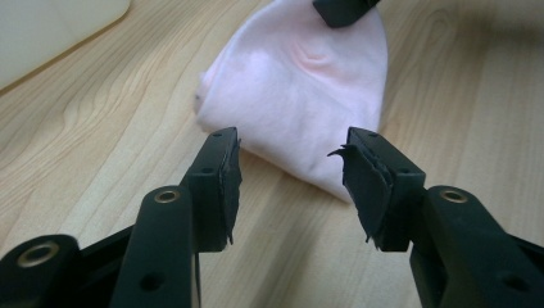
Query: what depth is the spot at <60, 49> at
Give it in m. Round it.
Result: Maybe 0.17 m.
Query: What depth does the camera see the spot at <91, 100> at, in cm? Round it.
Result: 16 cm, roughly.
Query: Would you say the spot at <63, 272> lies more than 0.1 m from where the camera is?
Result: no
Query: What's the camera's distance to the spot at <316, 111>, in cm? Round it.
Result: That's 12 cm.
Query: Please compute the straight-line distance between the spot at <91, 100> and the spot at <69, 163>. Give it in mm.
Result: Close to 40 mm.
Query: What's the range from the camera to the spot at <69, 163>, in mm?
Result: It's 137 mm away.
